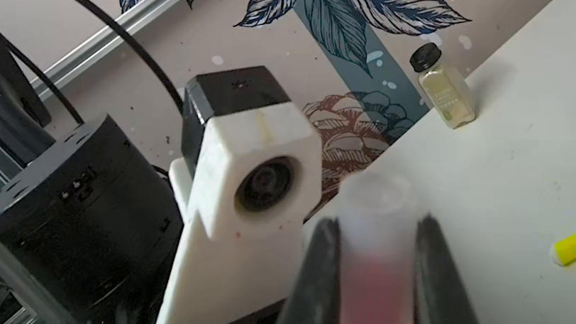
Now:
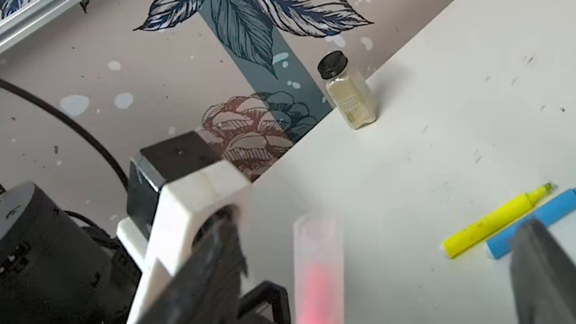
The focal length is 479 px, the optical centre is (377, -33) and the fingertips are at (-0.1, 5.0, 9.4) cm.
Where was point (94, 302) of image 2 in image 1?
[161, 249]
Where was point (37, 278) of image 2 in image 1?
[102, 212]
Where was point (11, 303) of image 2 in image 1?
[74, 234]
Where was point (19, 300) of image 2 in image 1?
[82, 232]
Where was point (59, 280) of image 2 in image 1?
[126, 219]
